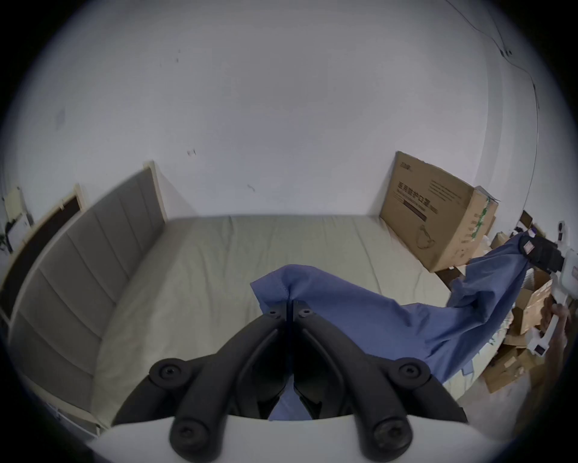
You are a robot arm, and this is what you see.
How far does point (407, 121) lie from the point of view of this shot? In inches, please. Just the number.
30.9
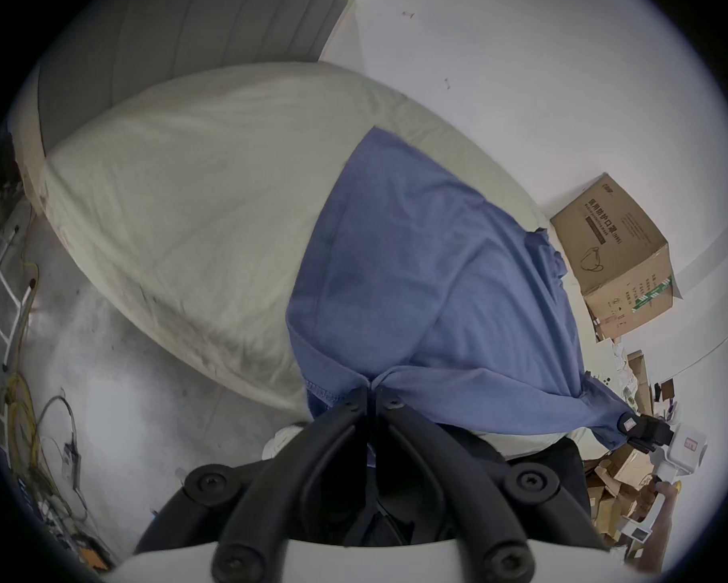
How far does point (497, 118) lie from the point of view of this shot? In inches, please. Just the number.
29.2
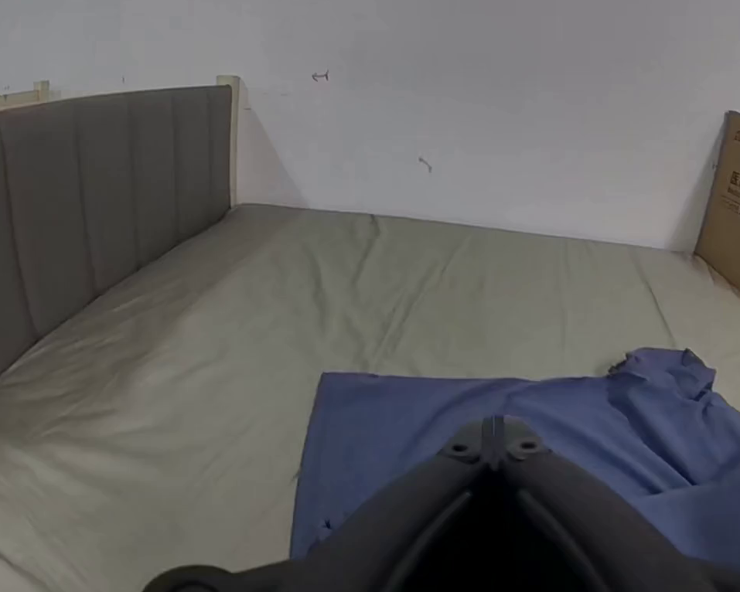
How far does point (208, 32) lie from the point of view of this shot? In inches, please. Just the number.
45.0
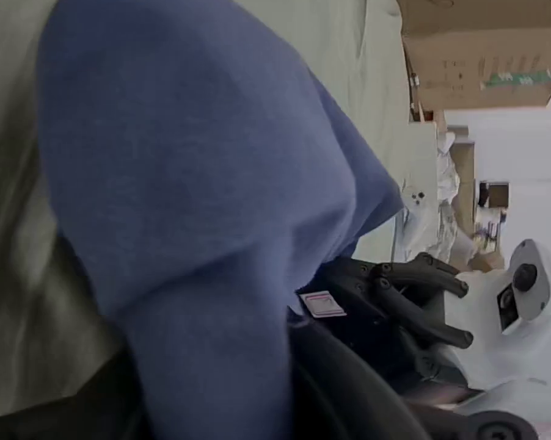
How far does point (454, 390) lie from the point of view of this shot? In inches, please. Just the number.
5.9
